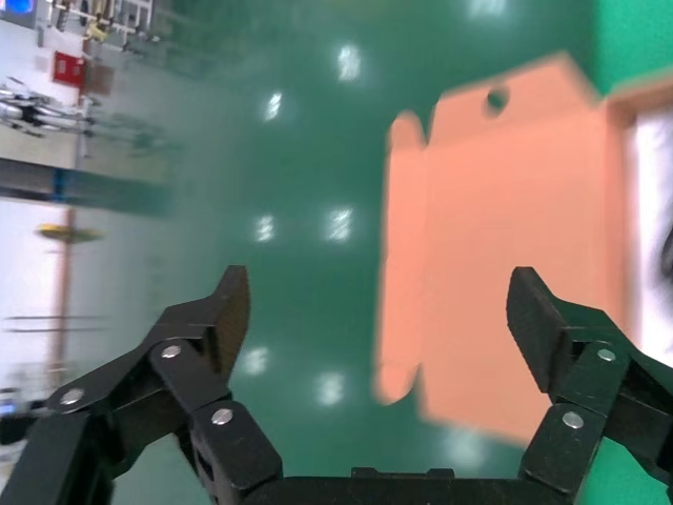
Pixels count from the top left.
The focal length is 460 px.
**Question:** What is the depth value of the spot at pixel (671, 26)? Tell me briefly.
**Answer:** 28.6 centimeters from the camera.

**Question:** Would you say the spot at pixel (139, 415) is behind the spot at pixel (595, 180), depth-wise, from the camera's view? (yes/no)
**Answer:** No.

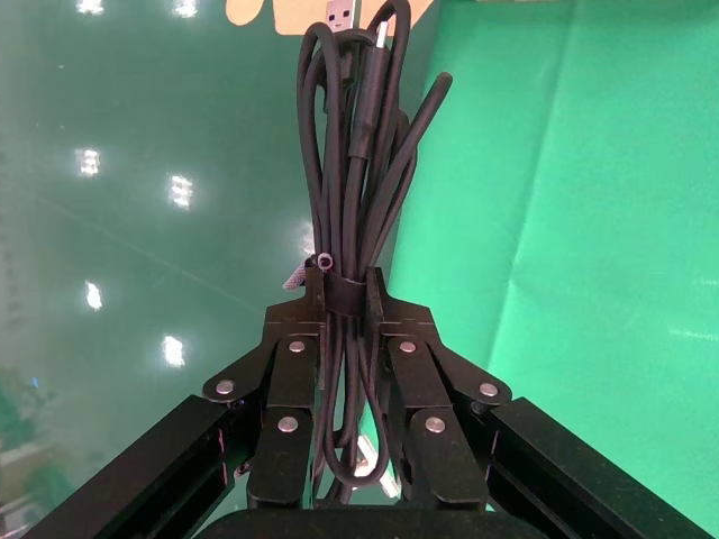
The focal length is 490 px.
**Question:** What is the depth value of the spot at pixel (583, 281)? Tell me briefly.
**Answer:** 31.5 centimeters from the camera.

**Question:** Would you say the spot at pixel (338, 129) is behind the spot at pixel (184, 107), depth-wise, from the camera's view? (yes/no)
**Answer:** No.

